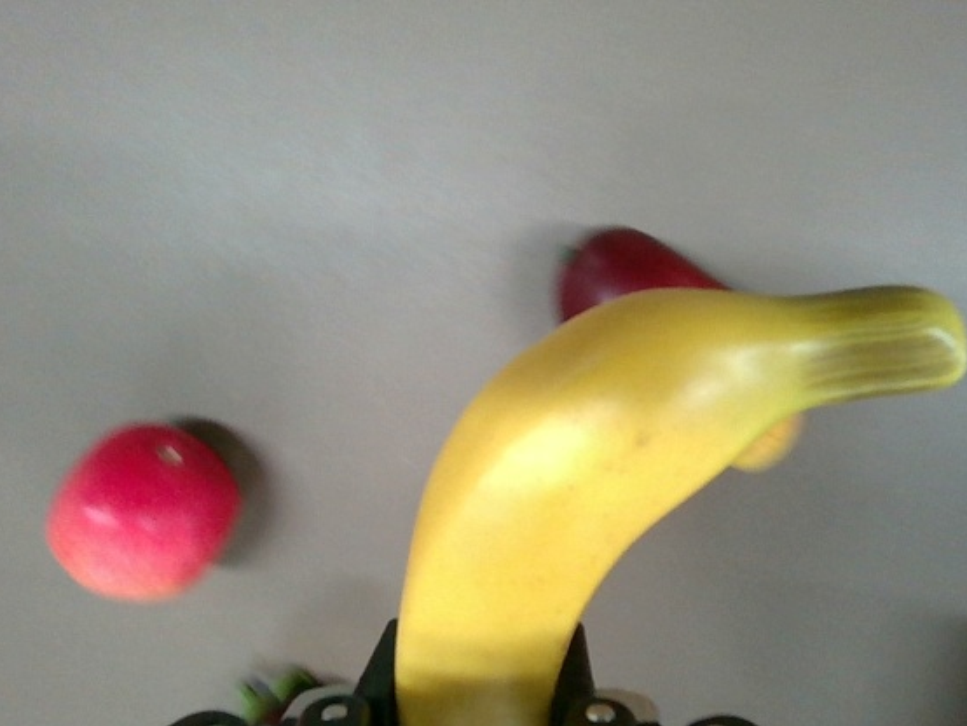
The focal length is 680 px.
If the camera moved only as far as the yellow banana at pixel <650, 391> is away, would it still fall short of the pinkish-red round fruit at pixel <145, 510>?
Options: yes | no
yes
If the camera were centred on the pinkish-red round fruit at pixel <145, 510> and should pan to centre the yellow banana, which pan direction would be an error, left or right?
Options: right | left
left
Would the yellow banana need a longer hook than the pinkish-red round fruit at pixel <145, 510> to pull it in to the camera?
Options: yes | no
no
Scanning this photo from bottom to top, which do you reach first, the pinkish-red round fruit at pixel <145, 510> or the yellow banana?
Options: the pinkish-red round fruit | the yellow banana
the pinkish-red round fruit
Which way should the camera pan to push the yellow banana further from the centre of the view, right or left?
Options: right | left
left
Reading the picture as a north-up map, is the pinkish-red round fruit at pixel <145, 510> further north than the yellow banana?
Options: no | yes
no
